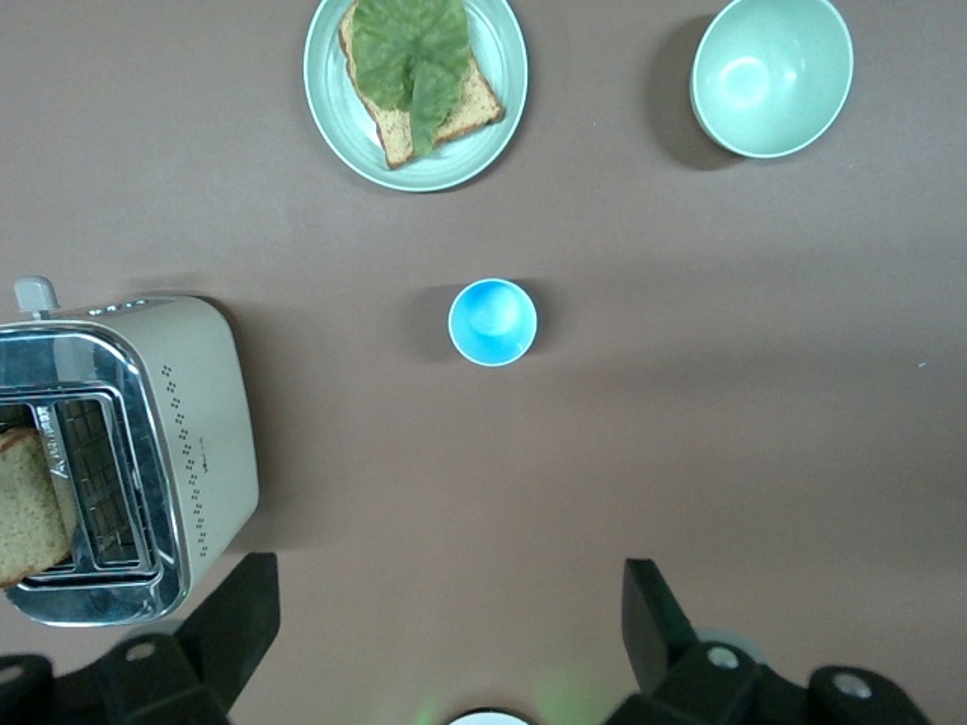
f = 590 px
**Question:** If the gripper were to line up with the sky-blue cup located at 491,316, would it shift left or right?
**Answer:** right

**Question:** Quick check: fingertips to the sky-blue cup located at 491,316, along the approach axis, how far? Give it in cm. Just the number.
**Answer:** 43.0

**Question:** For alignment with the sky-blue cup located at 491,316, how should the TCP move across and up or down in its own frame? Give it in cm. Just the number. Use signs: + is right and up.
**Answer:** (1.3, 7.7)

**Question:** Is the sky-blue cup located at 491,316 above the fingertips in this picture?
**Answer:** yes

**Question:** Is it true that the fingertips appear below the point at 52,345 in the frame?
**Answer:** yes

